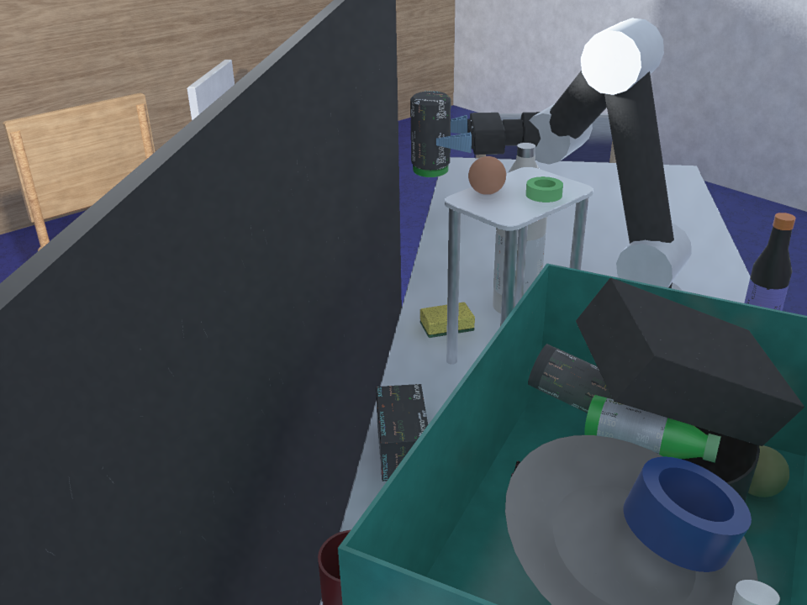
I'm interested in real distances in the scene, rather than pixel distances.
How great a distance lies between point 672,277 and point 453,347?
1.314ft

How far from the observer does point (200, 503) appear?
873mm

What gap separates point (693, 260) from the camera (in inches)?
64.56

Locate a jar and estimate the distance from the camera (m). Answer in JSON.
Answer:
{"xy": [427, 131], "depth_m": 1.538}

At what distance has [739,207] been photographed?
3.731 m

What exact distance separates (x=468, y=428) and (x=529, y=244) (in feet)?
1.643

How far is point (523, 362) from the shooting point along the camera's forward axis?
1.153 m

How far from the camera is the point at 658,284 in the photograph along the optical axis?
1.387 metres

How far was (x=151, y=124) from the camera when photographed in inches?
152.81

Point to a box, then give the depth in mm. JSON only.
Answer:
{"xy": [685, 365], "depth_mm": 844}

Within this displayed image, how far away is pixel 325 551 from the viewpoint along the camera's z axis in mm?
895

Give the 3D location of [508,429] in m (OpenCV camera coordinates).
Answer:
(0.152, 0.185, 1.158)

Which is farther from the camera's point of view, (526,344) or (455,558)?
(526,344)

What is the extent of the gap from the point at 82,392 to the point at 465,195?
0.717 m

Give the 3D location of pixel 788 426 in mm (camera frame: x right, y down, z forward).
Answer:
(536, 173, 1112)

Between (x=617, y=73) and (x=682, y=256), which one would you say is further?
(x=682, y=256)

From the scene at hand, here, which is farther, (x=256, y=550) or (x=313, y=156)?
(x=313, y=156)

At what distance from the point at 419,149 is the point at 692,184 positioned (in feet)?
2.658

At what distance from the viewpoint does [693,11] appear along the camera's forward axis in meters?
3.761
